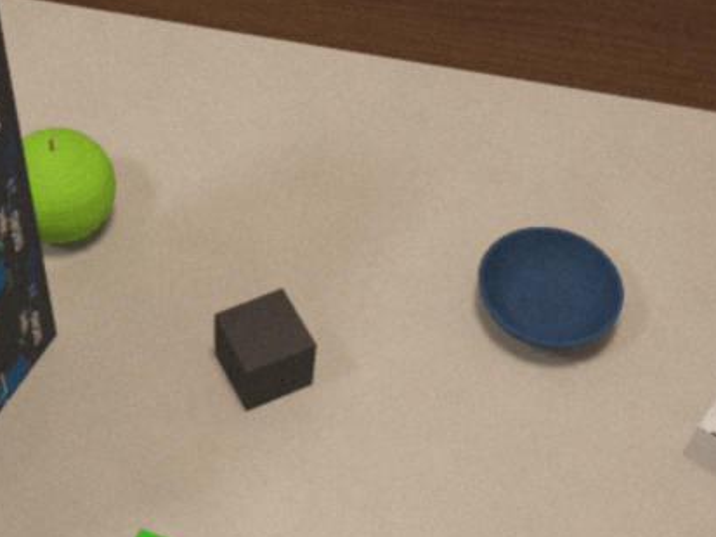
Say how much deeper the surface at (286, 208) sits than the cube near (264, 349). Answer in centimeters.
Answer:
11.5 centimeters
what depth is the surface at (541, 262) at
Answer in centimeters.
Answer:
84.4 centimeters
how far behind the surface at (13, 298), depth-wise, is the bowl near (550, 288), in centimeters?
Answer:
12.4 centimeters
